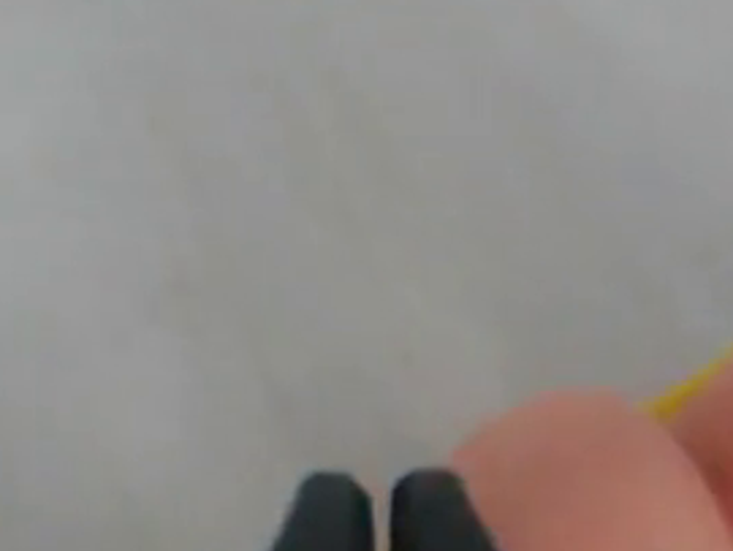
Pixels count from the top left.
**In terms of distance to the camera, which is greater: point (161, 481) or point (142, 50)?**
point (142, 50)

